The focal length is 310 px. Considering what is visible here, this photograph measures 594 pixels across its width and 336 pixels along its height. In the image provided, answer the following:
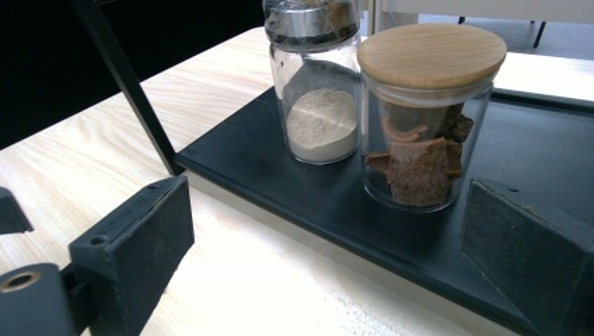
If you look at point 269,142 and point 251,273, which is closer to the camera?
point 251,273

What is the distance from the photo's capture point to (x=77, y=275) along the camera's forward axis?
0.05 metres

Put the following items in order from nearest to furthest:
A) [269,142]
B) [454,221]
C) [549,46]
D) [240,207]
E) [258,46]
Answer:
[454,221]
[240,207]
[269,142]
[258,46]
[549,46]

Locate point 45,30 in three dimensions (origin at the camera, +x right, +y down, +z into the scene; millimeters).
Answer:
(-494, -272, 596)

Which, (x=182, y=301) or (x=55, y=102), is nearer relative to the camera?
(x=182, y=301)

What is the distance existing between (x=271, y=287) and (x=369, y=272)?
0.181 feet

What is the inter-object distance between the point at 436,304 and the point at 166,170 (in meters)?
0.22

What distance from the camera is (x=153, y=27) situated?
2.613 ft

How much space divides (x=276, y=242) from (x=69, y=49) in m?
0.71

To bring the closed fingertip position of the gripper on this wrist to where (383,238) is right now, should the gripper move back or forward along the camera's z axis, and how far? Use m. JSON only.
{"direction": "forward", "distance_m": 0.059}

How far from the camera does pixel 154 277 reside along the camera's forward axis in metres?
0.06

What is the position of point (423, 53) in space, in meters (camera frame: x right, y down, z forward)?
(0.060, -0.054, 0.143)

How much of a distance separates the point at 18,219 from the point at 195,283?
9.0 cm

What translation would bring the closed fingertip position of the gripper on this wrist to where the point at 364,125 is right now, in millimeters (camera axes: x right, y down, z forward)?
(30, -31, 59)

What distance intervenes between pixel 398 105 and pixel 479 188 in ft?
0.23

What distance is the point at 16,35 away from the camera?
0.57 m

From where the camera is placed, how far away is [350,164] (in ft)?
0.73

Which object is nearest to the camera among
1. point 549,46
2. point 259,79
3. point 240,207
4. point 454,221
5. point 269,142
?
point 454,221

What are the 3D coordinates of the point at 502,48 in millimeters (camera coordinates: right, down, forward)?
(93, -54, 136)

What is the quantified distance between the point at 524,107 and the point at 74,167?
1.295 ft

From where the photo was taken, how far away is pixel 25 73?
59.4 centimetres

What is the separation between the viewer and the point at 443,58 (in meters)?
0.14

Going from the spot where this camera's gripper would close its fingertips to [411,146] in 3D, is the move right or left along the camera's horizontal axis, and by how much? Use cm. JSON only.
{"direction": "right", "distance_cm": 4.9}

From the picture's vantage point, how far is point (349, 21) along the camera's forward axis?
0.17m

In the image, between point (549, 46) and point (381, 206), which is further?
point (549, 46)

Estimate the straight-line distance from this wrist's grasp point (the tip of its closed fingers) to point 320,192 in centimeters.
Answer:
9.4

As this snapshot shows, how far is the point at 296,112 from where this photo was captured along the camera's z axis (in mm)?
201
